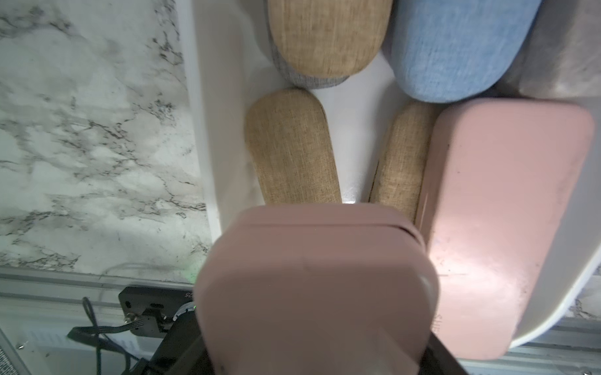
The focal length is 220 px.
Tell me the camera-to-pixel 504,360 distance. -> ~27.0 cm.
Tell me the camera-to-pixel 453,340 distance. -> ~14.9 cm.
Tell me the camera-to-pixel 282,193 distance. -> ~16.1 cm.
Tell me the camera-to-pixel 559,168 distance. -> ~11.1 cm.
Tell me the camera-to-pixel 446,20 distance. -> ~9.2 cm.
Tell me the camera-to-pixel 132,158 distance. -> ~20.7 cm.
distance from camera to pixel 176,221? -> ~22.9 cm.
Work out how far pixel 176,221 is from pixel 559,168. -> ~29.0 cm.
